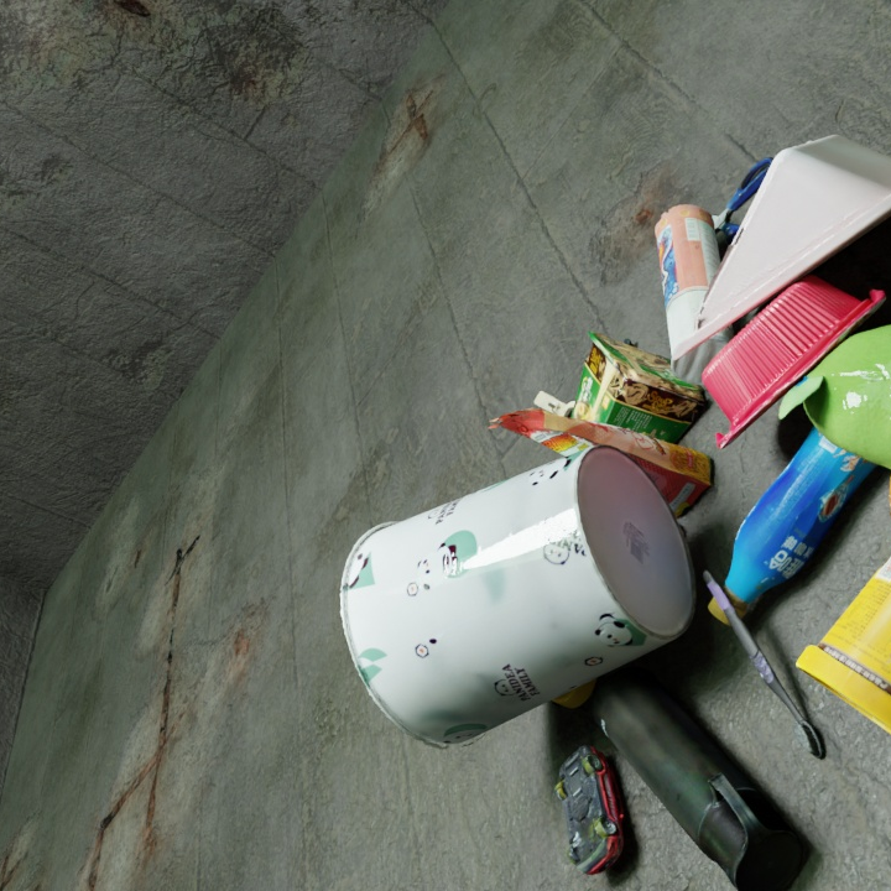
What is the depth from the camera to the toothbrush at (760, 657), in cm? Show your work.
Edges: (704, 573), (824, 758)
True size parallel to the image plane ≈ 18.0 cm
Size in pixels = √((824 − 704)² + (758 − 573)²) = 221 px
Focal length ≈ 1140 px
Distance from the camera = focal length × true size ÷ size in pixels = 1140 × 18.0 ÷ 221 = 92.9 cm
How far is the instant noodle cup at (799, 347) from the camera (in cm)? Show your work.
Edges: (716, 444), (883, 291)
True size parallel to the image plane ≈ 19.9 cm
Size in pixels = √((883 − 716)² + (444 − 291)²) = 226 px
Distance from the camera = focal length × true size ÷ size in pixels = 1140 × 19.9 ÷ 226 = 100.4 cm
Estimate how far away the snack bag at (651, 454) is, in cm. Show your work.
Edges: (514, 411), (700, 498)
True size parallel to the image plane ≈ 20.1 cm
Size in pixels = √((700 − 514)² + (498 − 411)²) = 205 px
Distance from the camera = focal length × true size ÷ size in pixels = 1140 × 20.1 ÷ 205 = 111.8 cm
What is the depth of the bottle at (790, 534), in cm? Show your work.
Edges: (854, 454), (736, 610)
True size parallel to the image plane ≈ 16.7 cm
Size in pixels = √((854 − 736)² + (610 − 454)²) = 196 px
Distance from the camera = focal length × true size ÷ size in pixels = 1140 × 16.7 ÷ 196 = 97.1 cm
